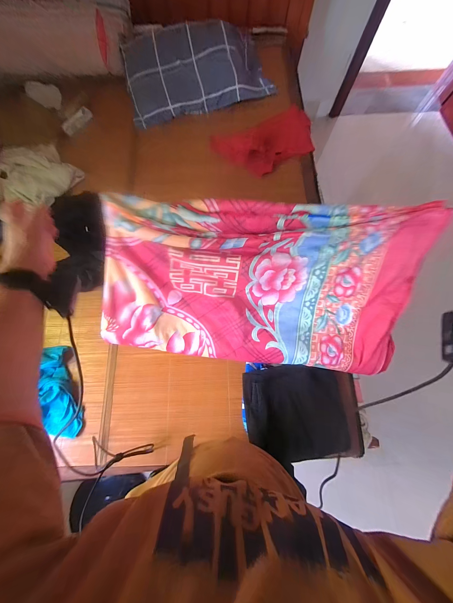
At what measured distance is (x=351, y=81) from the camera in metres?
1.300

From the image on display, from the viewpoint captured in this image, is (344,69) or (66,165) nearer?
(66,165)

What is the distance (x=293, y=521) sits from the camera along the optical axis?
8.19 inches

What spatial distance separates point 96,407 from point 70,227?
0.602 metres

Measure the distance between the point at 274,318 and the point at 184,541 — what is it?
48.4cm

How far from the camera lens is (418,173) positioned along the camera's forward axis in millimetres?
1368

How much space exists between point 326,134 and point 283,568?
2.231 meters

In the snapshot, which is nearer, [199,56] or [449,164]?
[199,56]

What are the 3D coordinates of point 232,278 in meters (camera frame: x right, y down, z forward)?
(0.015, -0.060, 0.557)

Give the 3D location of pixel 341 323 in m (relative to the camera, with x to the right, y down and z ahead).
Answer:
(0.311, 0.060, 0.574)

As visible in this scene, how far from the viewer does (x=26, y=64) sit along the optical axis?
0.844m

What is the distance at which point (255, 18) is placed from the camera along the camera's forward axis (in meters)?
1.042

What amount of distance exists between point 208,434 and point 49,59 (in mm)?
1535

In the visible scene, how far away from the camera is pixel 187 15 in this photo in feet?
3.470

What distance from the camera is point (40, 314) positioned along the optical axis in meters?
0.298

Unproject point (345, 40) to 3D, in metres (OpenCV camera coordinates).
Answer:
(0.664, -1.455, 1.182)

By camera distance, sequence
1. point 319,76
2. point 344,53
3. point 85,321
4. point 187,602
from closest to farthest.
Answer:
point 187,602 < point 85,321 < point 344,53 < point 319,76

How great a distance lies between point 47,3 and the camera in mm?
794

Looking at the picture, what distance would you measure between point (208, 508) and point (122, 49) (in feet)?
4.719

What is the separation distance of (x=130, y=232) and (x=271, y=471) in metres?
0.555

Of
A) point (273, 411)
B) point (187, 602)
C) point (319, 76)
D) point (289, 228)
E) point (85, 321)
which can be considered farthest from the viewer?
point (319, 76)

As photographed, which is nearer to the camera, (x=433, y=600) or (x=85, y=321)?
(x=433, y=600)

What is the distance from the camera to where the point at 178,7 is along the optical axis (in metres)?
1.039
